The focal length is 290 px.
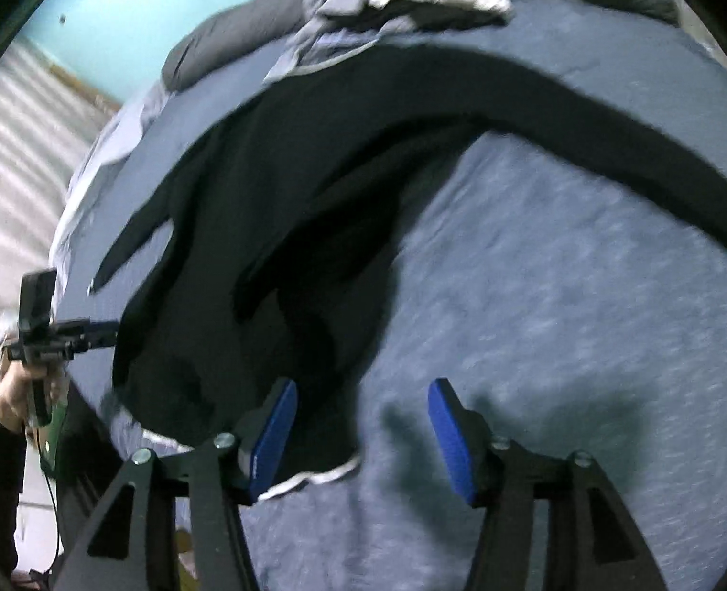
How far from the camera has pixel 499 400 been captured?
147 mm

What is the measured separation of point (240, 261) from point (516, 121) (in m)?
0.294

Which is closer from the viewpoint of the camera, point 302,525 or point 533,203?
point 302,525

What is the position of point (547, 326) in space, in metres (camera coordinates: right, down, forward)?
(0.110, 0.017, 0.151)

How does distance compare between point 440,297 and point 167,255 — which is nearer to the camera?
point 440,297

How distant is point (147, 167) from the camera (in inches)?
24.16

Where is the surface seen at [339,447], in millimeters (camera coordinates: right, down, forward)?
(-15, 96, 169)

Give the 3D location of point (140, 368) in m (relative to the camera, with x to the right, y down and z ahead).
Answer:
(-0.274, 0.087, 0.277)

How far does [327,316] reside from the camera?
20.9 centimetres

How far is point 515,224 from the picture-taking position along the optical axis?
0.187 m

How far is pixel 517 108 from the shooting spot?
21.1cm

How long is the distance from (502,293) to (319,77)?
42.9 centimetres

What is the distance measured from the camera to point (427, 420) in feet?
0.524

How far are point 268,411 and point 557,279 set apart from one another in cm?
17.8

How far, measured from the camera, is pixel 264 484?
7.0cm

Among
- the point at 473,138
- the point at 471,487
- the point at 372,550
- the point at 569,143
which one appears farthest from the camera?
the point at 473,138

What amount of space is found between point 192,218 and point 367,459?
0.360m

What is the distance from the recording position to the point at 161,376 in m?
0.250

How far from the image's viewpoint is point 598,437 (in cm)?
11.1

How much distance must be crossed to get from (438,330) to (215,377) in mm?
189

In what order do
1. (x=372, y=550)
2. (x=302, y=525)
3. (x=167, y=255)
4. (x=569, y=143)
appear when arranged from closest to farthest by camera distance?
(x=372, y=550)
(x=302, y=525)
(x=569, y=143)
(x=167, y=255)

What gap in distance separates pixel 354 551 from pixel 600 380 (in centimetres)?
18.5
